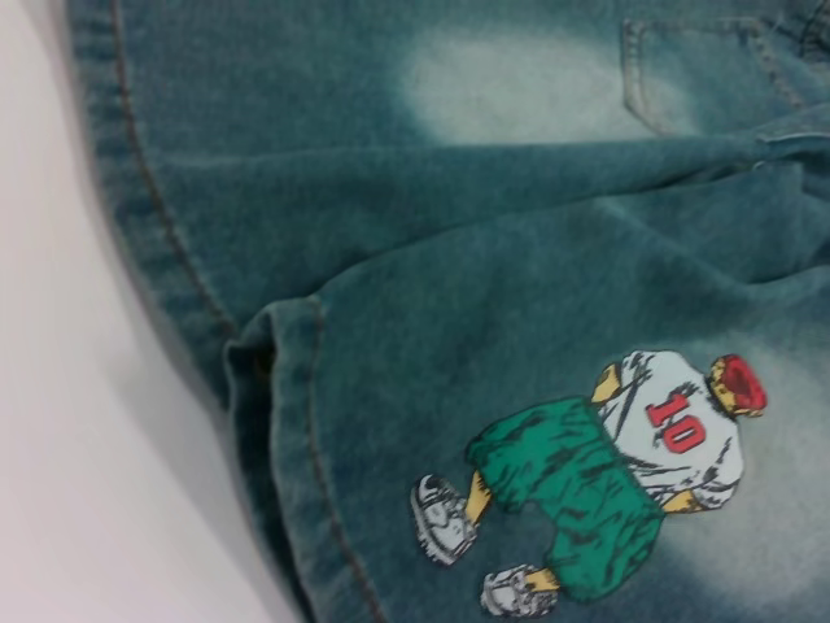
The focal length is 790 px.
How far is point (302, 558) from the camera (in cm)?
20.2
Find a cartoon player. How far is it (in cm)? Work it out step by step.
Pixel: (611, 482)
Edges: (544, 404), (653, 543)
Apparent size = sqrt((653 - 544)^2 + (543 - 404)^2) = 177 px
True size ≈ 5.5 cm
Distance = focal length * true size / apparent size = 790 * 5.5 / 177 = 24.5 cm
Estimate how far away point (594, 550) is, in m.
0.24
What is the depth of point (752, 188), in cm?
30.3
